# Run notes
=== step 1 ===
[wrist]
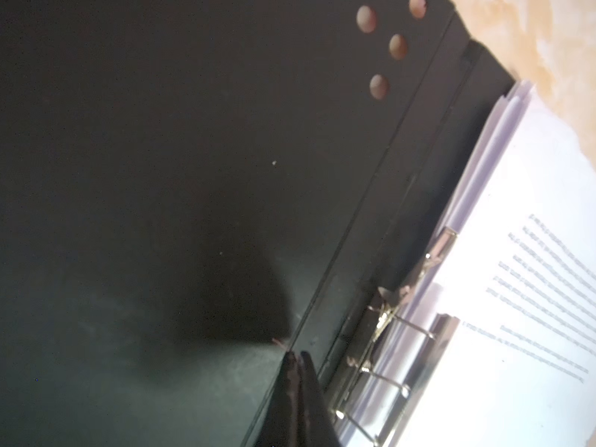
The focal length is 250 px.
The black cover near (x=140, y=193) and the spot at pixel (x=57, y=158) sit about 2.2 centimeters from each other.
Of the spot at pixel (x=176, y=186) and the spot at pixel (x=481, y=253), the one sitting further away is the spot at pixel (x=481, y=253).
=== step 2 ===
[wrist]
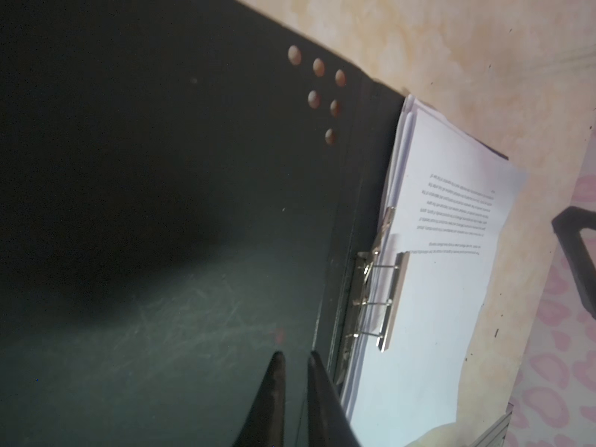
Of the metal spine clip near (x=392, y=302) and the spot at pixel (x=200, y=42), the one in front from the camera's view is the spot at pixel (x=200, y=42).
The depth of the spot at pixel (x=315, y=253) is 15.3 centimeters.
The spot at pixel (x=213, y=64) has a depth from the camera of 10.3 centimeters.
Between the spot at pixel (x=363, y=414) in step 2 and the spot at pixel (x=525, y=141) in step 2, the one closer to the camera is the spot at pixel (x=363, y=414) in step 2.
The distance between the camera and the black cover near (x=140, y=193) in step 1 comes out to 7.7 centimeters.
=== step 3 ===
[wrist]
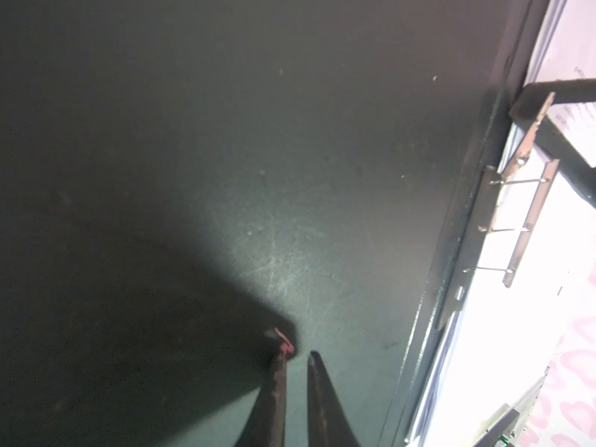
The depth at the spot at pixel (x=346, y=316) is 10.5 centimeters.
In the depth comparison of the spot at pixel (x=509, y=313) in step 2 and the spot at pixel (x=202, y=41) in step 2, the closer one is the spot at pixel (x=202, y=41) in step 2.
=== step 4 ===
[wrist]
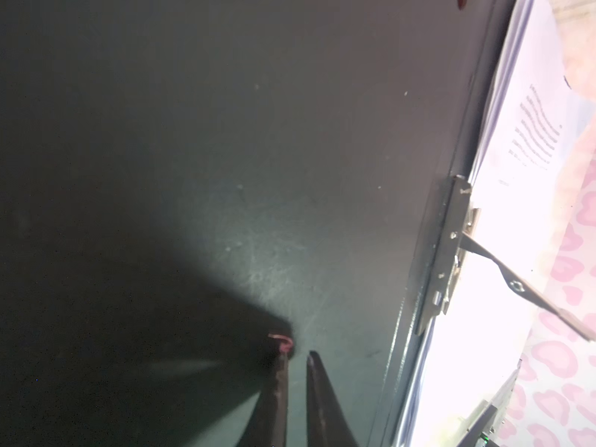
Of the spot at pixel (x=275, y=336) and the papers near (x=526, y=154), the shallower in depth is the spot at pixel (x=275, y=336).
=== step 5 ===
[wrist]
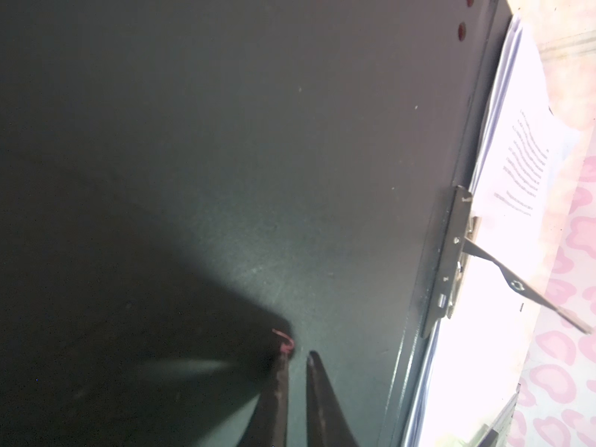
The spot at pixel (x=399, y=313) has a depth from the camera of 13.8 centimeters.
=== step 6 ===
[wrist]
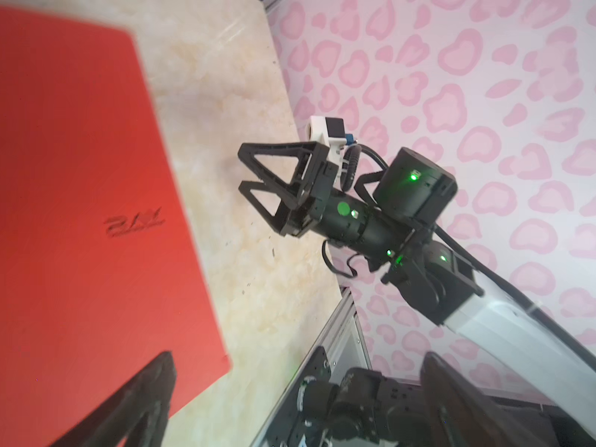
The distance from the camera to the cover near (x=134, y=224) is 17.8 centimeters.
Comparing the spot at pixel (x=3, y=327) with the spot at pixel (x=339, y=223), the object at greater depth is the spot at pixel (x=339, y=223).
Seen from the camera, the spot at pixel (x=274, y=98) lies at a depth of 53.3 centimeters.
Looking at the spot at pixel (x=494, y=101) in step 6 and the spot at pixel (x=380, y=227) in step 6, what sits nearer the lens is the spot at pixel (x=380, y=227) in step 6.
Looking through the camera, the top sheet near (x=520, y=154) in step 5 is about 20.9 centimeters away.
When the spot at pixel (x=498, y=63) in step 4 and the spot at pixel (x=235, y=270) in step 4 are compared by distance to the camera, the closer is the spot at pixel (x=235, y=270) in step 4.
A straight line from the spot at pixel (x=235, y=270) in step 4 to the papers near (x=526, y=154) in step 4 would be 25.3 centimeters long.
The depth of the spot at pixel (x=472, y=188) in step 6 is 53.3 centimeters.
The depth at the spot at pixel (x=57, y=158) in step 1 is 7.0 centimeters.
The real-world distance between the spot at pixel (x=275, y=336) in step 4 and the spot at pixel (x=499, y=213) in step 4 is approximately 21.3 centimeters.
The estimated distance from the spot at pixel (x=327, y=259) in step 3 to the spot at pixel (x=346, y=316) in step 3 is 3.0 centimeters.
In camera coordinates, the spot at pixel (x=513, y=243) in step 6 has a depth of 52.3 centimeters.
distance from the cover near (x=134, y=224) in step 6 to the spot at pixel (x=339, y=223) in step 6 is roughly 18.8 centimeters
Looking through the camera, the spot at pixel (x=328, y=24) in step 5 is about 7.5 centimeters away.
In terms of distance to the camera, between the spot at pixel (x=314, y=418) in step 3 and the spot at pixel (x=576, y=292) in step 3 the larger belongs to the spot at pixel (x=576, y=292) in step 3.
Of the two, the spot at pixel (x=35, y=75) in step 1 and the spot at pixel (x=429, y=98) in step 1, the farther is the spot at pixel (x=429, y=98) in step 1.
